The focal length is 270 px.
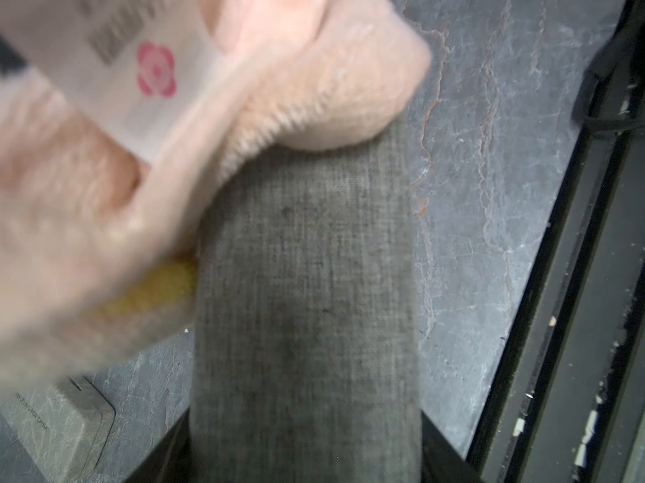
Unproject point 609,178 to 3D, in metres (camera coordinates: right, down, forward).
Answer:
(0.182, -0.038, 0.186)

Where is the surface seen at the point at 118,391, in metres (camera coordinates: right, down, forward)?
(-0.216, 0.149, 0.270)

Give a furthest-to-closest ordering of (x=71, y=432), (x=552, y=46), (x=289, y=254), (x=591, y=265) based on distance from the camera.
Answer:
1. (x=71, y=432)
2. (x=552, y=46)
3. (x=591, y=265)
4. (x=289, y=254)

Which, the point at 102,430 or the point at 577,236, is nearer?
the point at 577,236

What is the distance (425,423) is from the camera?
0.08 metres

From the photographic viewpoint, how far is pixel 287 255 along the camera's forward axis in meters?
0.06

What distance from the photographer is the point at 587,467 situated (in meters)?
0.16

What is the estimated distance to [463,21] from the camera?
23.2cm

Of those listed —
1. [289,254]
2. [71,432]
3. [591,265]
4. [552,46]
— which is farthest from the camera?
[71,432]

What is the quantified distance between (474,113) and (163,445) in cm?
26.0

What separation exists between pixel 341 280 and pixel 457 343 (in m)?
0.17

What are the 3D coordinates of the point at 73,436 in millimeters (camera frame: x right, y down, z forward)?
(-235, 172, 236)

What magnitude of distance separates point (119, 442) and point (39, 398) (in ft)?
0.31

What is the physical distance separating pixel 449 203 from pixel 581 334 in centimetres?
10.7

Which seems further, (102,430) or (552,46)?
(102,430)

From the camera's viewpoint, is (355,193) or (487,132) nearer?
(355,193)

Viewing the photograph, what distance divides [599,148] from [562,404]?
15.5 centimetres

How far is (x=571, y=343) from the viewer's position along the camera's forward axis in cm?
17.5

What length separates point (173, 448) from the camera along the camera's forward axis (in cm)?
6.8

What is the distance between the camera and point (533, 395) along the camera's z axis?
0.575 ft

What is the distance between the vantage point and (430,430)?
79mm

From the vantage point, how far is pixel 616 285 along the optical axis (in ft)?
0.57
